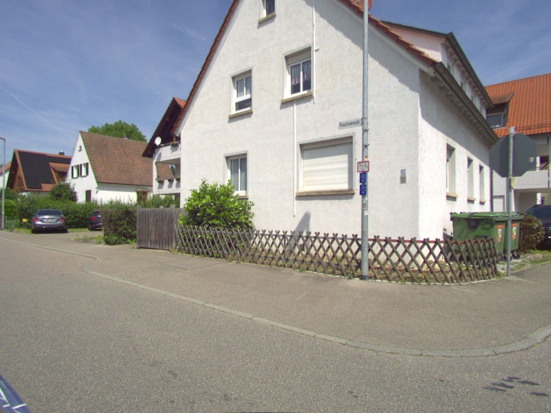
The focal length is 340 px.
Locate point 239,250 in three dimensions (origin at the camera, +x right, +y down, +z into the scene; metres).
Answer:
(-0.91, 1.08, 8.71)

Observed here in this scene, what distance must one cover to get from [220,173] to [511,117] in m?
22.7

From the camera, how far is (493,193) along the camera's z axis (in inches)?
618

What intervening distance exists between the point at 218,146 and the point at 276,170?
9.37 feet

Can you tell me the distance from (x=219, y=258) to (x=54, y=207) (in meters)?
21.1

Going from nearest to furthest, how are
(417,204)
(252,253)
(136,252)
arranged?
(417,204) → (252,253) → (136,252)

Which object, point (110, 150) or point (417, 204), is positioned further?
point (110, 150)

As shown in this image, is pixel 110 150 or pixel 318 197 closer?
pixel 318 197

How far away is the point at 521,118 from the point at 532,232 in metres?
16.9

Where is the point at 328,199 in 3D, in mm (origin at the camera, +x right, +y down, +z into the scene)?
(1395, -195, 9241)

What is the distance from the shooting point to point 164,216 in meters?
10.9

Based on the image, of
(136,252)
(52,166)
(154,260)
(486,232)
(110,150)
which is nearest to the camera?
(486,232)

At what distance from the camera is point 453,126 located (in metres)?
10.3

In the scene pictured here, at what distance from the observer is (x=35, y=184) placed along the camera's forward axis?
44.2 m

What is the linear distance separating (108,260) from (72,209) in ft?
62.4

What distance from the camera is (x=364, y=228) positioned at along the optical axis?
339 inches

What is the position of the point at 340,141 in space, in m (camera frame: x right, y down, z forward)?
(1.74, -1.69, 9.29)

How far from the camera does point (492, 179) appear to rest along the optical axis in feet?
51.6

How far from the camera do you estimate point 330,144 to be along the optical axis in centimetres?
946

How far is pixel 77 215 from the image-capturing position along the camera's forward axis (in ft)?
84.1

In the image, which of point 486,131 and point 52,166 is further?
point 52,166

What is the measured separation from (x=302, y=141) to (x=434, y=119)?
11.2ft

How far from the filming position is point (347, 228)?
8.86 m
